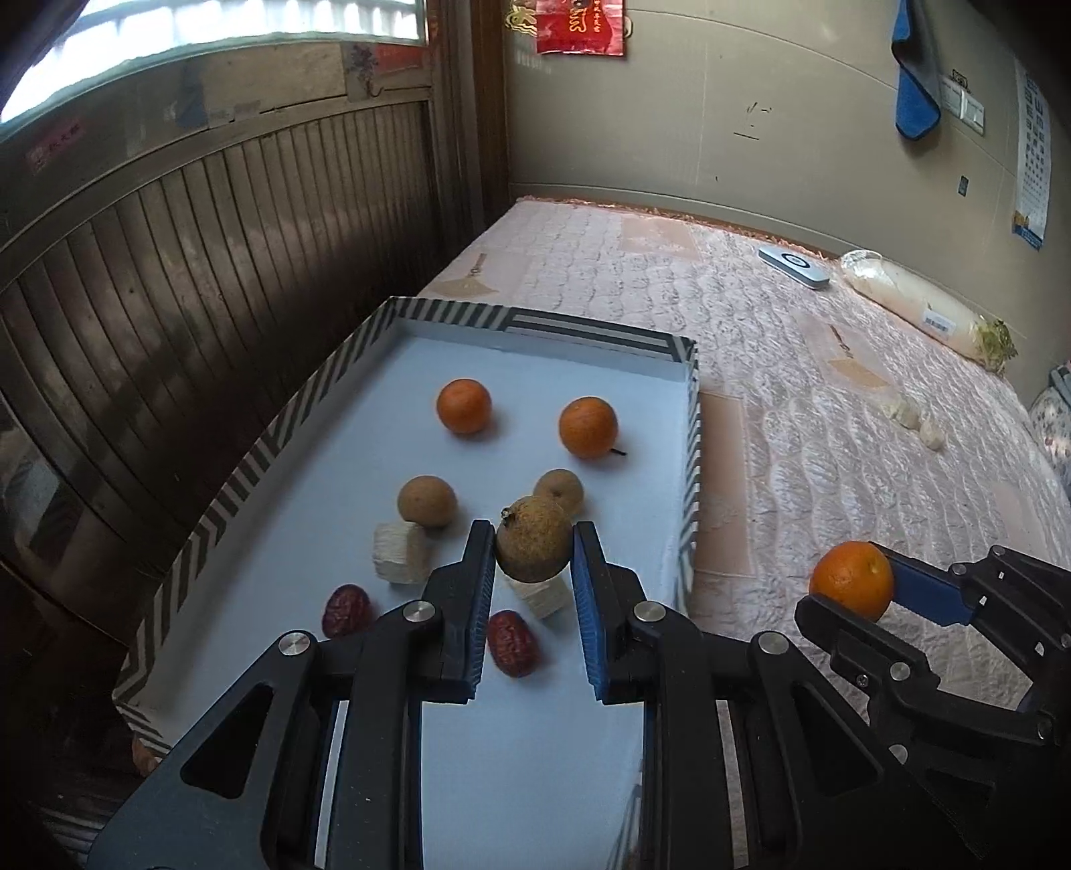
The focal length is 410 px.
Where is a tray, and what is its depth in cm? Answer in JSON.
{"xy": [529, 774], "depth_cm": 12.1}
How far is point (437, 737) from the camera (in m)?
0.131
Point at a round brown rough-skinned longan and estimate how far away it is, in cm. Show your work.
Position in the image: (533, 539)
Edge pixels: (533, 496), (533, 582)
Size in the image = 582 - 496 = 86 px
Physical size ≈ 2.4 cm
Depth = focal length × physical size / size in the image = 410 × 2.4 / 86 = 11.4 cm
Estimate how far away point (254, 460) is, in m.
0.189
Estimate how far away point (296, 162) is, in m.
0.283
